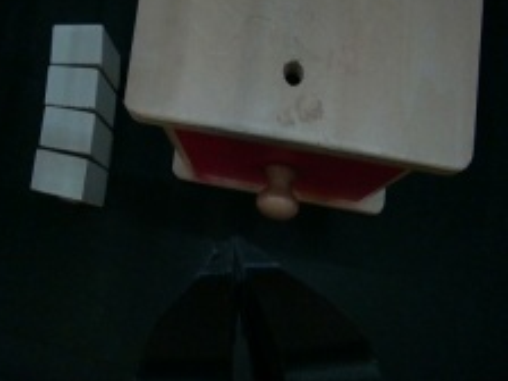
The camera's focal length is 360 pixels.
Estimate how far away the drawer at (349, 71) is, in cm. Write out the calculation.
Physical span ≈ 15.0 cm
Endpoints: (128, 71), (477, 71)
Apparent span = 477 - 128 = 349 px
Depth = focal length × physical span / apparent span = 360 × 15.0 / 349 = 15.5 cm
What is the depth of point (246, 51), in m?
0.16
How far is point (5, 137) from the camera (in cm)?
28.2
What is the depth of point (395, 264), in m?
0.25
